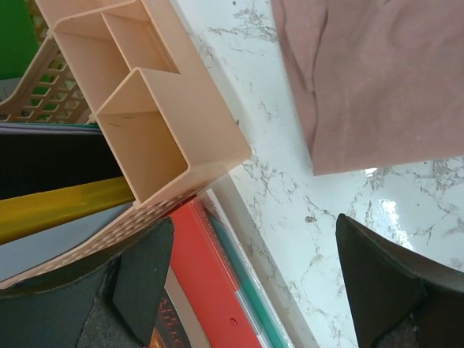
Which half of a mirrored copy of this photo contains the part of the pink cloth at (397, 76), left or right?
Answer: left
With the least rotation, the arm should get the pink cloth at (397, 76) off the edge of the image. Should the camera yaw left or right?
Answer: left
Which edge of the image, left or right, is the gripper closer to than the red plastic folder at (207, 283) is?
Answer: right
